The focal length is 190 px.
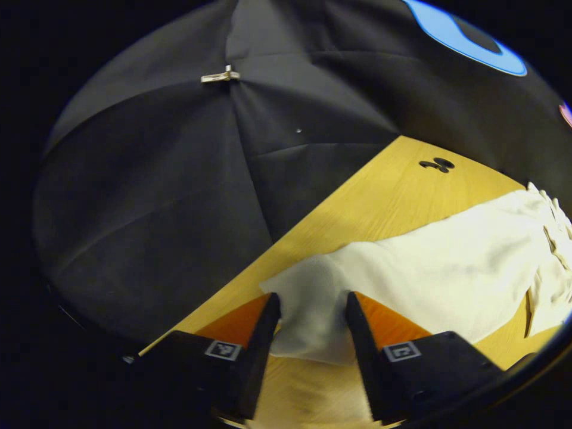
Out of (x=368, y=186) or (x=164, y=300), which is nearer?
(x=368, y=186)

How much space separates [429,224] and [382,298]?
130 millimetres

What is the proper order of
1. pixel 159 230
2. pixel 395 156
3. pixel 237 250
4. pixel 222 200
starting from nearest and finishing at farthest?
1. pixel 395 156
2. pixel 159 230
3. pixel 222 200
4. pixel 237 250

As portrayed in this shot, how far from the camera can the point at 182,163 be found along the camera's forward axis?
39.3 centimetres

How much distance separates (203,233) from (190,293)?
0.23m

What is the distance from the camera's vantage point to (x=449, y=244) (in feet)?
0.50

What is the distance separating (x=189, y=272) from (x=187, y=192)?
0.849 feet

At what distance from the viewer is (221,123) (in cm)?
41.4

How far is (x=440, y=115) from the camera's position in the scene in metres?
0.30

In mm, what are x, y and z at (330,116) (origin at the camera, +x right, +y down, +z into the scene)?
(114, -316, 463)

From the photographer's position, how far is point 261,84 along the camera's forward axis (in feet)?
1.29

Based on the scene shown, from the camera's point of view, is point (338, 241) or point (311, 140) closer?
point (338, 241)

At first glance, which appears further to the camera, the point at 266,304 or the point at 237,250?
the point at 237,250

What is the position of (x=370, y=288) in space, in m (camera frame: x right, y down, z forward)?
(0.070, 0.072, 0.138)

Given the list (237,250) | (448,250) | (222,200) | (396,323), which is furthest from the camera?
(237,250)

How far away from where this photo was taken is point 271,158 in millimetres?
535

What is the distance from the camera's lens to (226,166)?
0.47m

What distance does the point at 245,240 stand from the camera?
585mm

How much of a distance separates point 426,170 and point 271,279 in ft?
1.19

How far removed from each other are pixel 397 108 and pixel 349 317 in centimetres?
55.0

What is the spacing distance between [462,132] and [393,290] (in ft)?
1.66

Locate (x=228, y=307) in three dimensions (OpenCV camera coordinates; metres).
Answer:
(-0.058, 0.098, 0.156)

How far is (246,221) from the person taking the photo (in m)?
0.57
